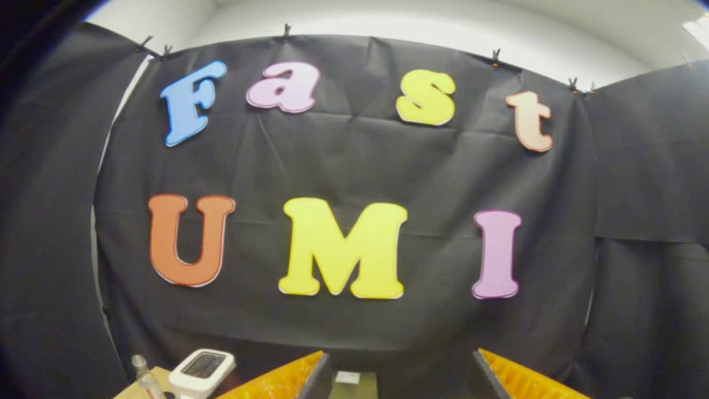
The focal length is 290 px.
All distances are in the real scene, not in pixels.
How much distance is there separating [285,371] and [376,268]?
0.689m

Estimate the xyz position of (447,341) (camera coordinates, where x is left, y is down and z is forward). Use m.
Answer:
(-0.268, 0.482, 0.713)

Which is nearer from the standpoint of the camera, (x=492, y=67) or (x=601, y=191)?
(x=601, y=191)

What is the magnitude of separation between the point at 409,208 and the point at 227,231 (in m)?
0.555

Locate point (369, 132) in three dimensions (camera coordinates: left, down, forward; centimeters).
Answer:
(-4.1, -24.0, 86.4)

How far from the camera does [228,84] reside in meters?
0.890

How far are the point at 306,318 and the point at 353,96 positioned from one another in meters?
0.795

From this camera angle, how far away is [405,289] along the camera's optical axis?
762 millimetres

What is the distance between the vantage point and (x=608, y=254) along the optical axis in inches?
27.19

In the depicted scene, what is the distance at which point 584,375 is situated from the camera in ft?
1.862

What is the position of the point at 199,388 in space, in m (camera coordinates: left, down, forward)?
(0.397, 0.462, 0.438)

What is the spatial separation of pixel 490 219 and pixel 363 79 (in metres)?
0.675

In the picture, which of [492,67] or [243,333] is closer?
[243,333]

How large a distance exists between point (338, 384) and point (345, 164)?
0.672 meters

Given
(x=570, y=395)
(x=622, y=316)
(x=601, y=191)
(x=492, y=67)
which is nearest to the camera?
(x=570, y=395)

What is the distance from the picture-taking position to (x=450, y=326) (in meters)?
0.721

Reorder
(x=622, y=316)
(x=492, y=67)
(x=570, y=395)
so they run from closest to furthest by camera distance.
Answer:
(x=570, y=395), (x=622, y=316), (x=492, y=67)

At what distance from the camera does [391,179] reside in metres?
0.840

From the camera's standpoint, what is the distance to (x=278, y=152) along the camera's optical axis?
0.851 metres

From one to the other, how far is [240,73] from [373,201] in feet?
2.453

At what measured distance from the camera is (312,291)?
768 mm

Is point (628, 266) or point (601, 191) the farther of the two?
point (601, 191)

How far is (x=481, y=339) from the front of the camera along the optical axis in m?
0.712
